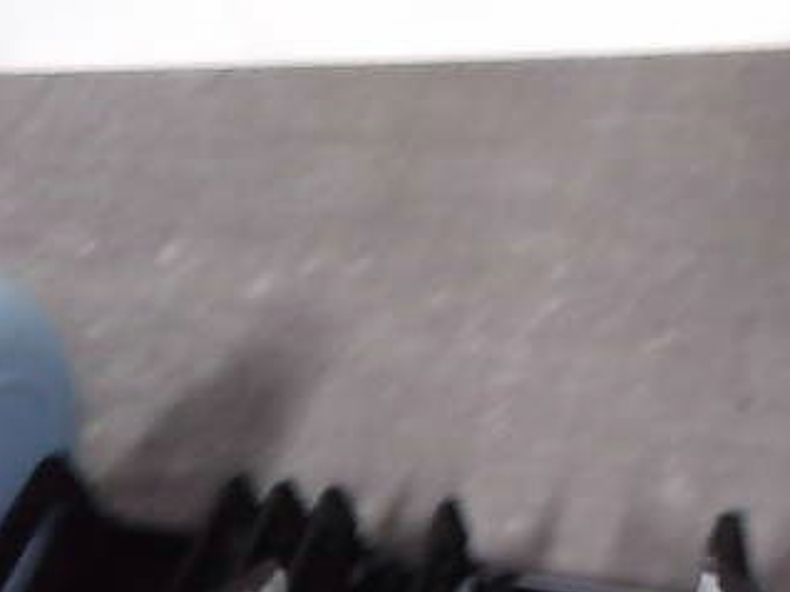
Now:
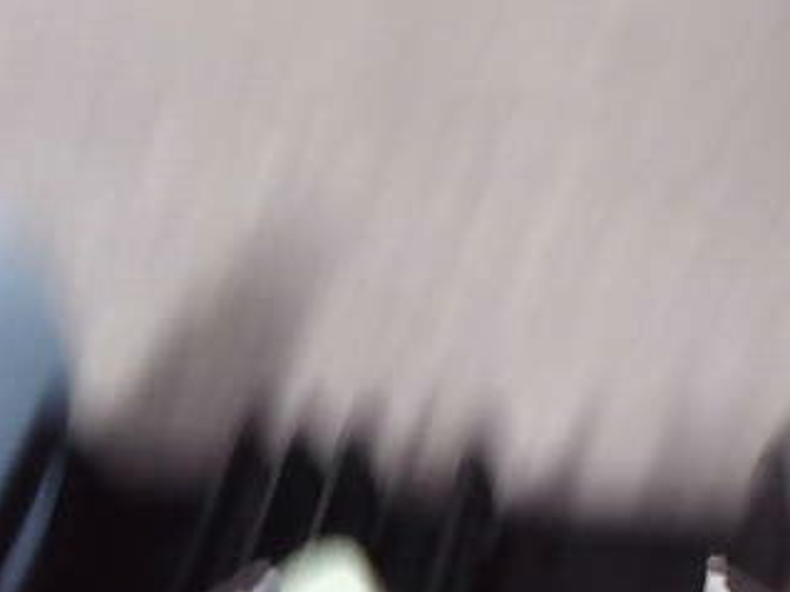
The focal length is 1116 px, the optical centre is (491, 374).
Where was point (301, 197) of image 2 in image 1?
[304, 291]
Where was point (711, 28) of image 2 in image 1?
[692, 162]
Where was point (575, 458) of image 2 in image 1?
[541, 540]
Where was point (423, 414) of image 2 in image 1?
[400, 491]
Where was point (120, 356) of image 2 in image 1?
[118, 428]
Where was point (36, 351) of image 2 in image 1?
[45, 409]
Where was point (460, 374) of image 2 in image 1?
[438, 459]
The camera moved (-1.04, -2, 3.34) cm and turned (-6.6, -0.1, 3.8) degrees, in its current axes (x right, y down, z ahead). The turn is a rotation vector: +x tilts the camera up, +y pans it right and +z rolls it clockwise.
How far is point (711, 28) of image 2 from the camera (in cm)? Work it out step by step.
Match in image 1: (692, 162)
Lens distortion: small
With the camera's turn undone = (692, 162) rotated by (6.6, 0.1, -3.8) degrees = (681, 12)
Shift in x = 681 − 711 = -30 px
Pixels from centre = 681 − 491 = 190 px
Depth = (focal length × move right − pixels from centre × move ahead) / shift = (1116 × (-1.04) − 190 × 3.34) / (-30) = (-1160.64 − 634.6) / (-30) = -1795.24 / (-30) = 59.8 cm
